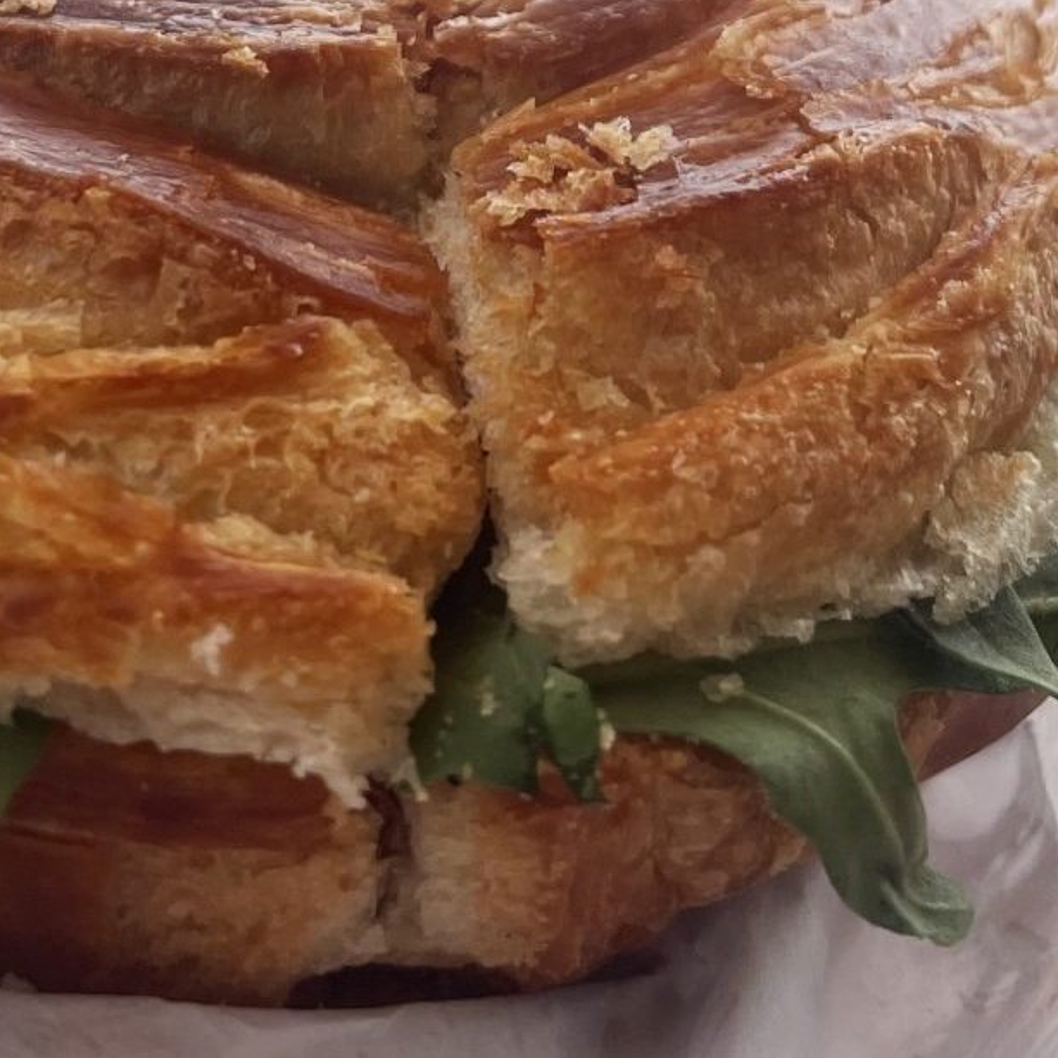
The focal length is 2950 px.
So is the pastry bottom bun at x=225, y=825 further from the camera than 100mm, would you say? True or false?
=> true
Give the depth of the green leafy garnish at x=824, y=755 relative to the camera. (Unit: millimeters)
=> I'd estimate 192mm.
quick q: the point at x=995, y=542 under 120mm from the cam? True or false?
=> false
Along the viewing direction, how far away is the pastry crumb at x=579, y=171 in millimeters?
=> I'd say 203mm.
Taking 300mm as the threshold, is the point at x=16, y=468 beyond it from the camera? True or false?
=> false
